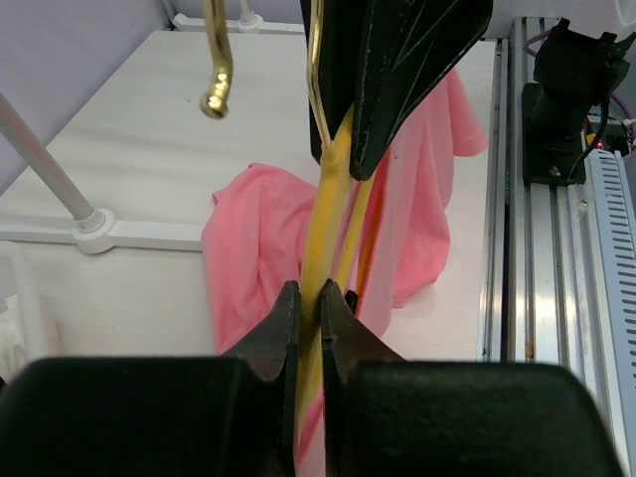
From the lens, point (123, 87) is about 72.3 cm away.
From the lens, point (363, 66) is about 11.8 cm away.
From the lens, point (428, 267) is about 40.0 cm away.
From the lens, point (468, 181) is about 50.2 cm away.
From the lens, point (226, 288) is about 41.8 cm away.
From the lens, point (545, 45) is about 43.1 cm away.
